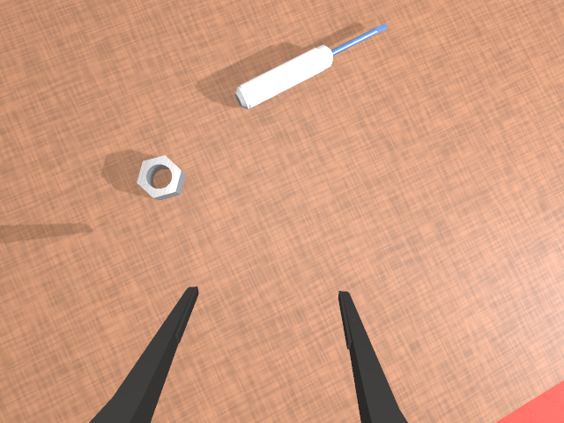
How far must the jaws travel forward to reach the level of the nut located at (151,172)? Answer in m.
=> 0.079 m
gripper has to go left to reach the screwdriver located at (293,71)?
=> no
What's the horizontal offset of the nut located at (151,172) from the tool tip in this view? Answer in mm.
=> left: 85 mm
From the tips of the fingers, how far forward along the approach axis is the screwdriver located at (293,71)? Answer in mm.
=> 122 mm
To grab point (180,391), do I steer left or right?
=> left
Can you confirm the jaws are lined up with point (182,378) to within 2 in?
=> no
